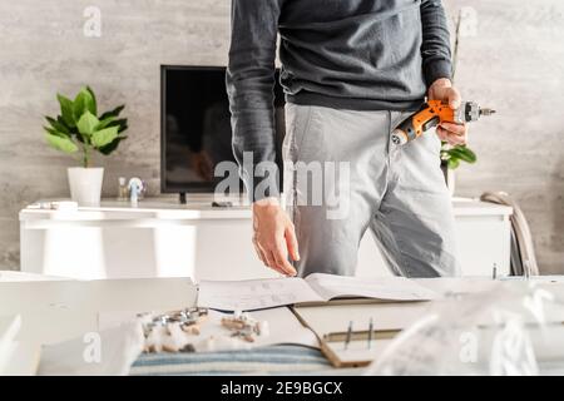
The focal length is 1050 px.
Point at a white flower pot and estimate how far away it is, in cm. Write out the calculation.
Pixel: (85, 184)
Edges: (84, 168), (88, 204)
Size in pixels = √((88 − 84)² + (204 − 168)²) = 36 px
True size ≈ 13.3 cm
Depth = focal length × true size ÷ size in pixels = 1050 × 13.3 ÷ 36 = 387.9 cm
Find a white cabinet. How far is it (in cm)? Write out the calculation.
Pixel: (204, 242)
Edges: (20, 242), (509, 238)
Size in pixels = √((509 − 20)² + (242 − 238)²) = 489 px
True size ≈ 168.8 cm
Depth = focal length × true size ÷ size in pixels = 1050 × 168.8 ÷ 489 = 362.5 cm
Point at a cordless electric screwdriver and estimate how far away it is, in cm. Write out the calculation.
Pixel: (436, 118)
Edges: (392, 132), (494, 110)
Size in pixels = √((494 − 392)² + (132 − 110)²) = 104 px
True size ≈ 23.7 cm
Depth = focal length × true size ÷ size in pixels = 1050 × 23.7 ÷ 104 = 239.3 cm
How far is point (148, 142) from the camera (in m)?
4.062
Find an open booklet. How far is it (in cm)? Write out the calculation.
Pixel: (303, 291)
Edges: (198, 293), (436, 293)
Size in pixels = 436 − 198 = 238 px
True size ≈ 46.5 cm
Depth = focal length × true size ÷ size in pixels = 1050 × 46.5 ÷ 238 = 205.1 cm
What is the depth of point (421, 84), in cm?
249.3
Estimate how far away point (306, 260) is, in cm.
241.3
